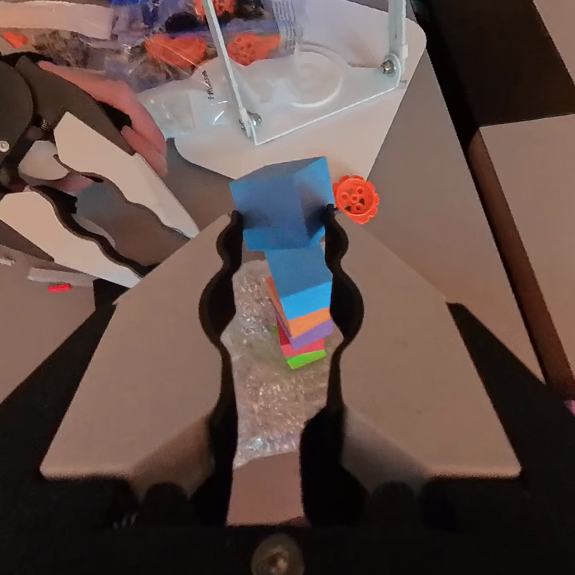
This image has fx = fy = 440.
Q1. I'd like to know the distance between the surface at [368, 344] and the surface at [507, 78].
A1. 40.5 cm

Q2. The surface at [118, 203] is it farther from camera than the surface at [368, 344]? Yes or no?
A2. yes

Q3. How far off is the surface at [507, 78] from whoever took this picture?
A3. 38.6 cm

